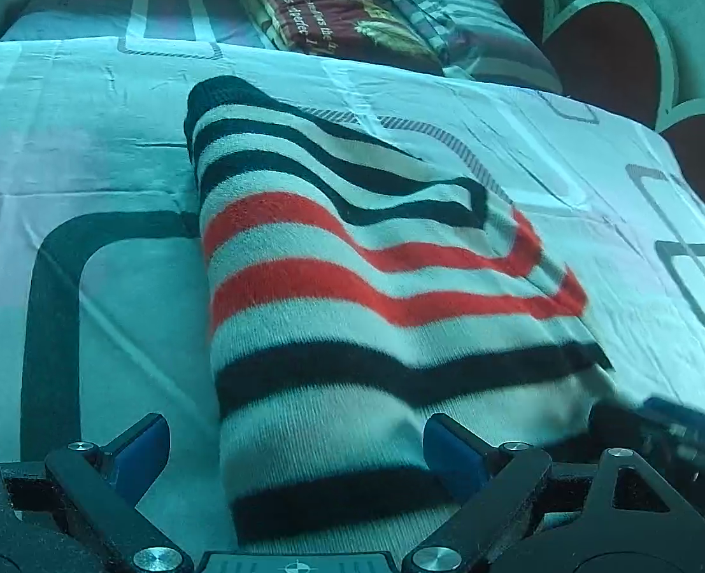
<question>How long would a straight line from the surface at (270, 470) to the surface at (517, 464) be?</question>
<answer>That's roughly 70 millimetres.</answer>
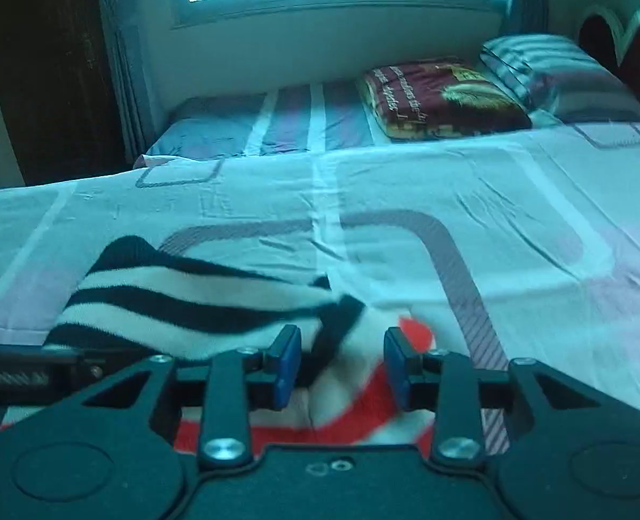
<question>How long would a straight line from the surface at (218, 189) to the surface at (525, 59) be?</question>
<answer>That's roughly 1340 millimetres.</answer>
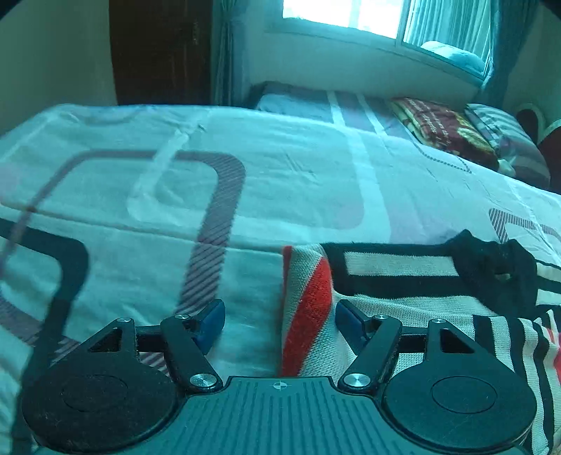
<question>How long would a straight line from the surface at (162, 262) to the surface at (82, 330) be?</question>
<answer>That's roughly 82 millimetres.</answer>
